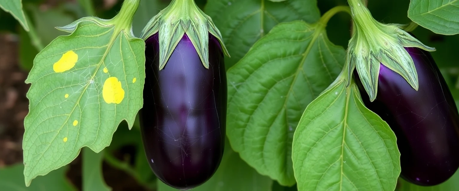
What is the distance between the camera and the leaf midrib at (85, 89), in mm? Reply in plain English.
From the viewpoint of this photo, the leaf midrib at (85, 89) is 546 millimetres away.
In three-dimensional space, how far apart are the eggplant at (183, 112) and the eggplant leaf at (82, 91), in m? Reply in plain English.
The direct distance between the eggplant at (183, 112) and the eggplant leaf at (82, 91) works out to 0.10 metres.
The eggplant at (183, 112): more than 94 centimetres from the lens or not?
No
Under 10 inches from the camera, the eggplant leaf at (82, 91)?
No
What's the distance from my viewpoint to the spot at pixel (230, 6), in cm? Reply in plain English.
From the viewpoint of this photo, the spot at pixel (230, 6) is 65 centimetres away.
